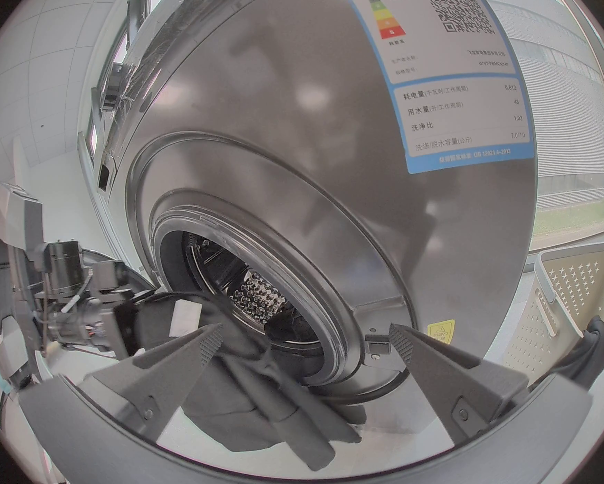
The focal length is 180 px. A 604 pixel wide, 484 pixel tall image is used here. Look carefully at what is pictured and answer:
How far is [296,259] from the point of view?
0.129 meters

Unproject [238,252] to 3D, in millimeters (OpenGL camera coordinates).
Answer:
(-51, -8, -139)

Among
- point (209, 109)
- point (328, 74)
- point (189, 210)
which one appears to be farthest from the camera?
point (189, 210)

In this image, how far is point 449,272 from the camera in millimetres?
79

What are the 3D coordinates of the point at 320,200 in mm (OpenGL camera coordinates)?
(10, 22, -92)

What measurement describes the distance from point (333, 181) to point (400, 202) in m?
0.033

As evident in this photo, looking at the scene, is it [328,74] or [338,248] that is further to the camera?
[338,248]

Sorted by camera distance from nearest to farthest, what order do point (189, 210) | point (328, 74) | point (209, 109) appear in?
point (328, 74) < point (209, 109) < point (189, 210)

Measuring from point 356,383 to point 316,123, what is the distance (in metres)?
0.272

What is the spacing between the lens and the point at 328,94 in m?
0.062

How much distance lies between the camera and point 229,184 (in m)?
0.116

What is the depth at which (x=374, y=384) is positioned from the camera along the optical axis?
0.176 meters

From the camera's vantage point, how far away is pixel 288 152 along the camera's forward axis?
0.083 m

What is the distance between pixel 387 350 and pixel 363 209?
13.2 centimetres

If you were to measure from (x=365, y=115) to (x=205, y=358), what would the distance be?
13.9cm

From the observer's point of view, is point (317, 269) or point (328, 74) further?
point (317, 269)

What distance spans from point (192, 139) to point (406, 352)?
0.616 feet

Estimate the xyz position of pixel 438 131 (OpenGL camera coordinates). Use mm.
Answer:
(55, 44, -54)

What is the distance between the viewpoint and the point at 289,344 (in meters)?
0.335

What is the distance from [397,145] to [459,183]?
3.2 cm

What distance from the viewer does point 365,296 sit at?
4.65 inches

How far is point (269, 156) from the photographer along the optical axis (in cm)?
8.8

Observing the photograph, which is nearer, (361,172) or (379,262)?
(361,172)
